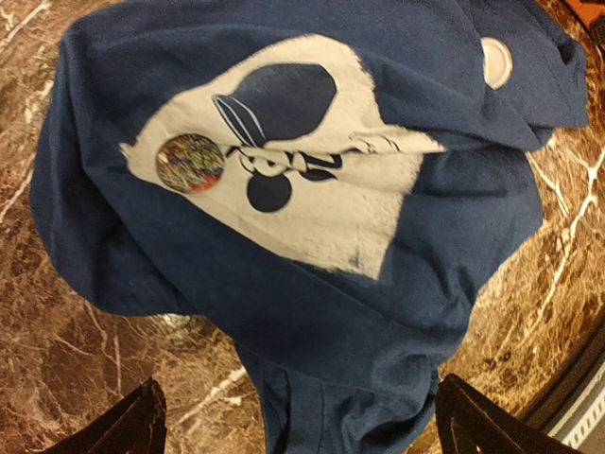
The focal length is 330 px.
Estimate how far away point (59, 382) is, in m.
0.19
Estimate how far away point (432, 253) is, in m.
0.17
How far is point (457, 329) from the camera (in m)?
0.18
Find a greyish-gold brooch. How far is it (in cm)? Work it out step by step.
Location: (191, 163)
Endpoints: (160, 178), (218, 149)
Span in pixels = sqrt((218 - 160)**2 + (178 - 149)**2) = 65 px
Actual span ~ 4.0 cm
Depth = focal length * actual span / span in pixels = 330 * 4.0 / 65 = 20.3 cm
